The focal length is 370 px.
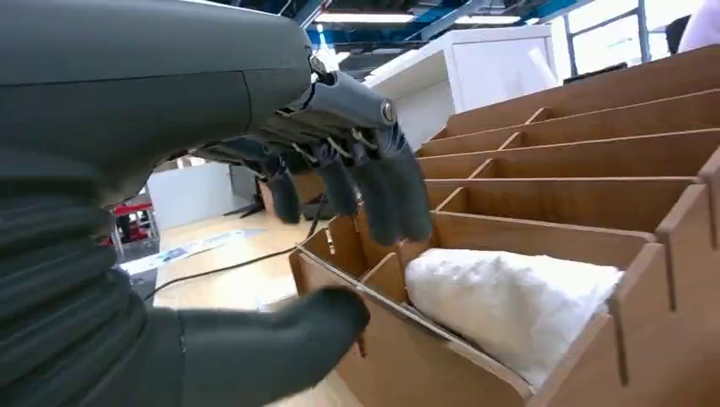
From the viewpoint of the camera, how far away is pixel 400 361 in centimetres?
13.5

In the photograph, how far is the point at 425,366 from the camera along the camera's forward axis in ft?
0.388

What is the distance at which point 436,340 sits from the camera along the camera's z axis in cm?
10.8

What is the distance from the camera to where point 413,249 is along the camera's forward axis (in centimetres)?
18.0

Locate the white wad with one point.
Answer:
(509, 297)

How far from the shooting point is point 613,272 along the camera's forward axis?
91 mm

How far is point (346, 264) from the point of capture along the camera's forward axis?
26.3 centimetres
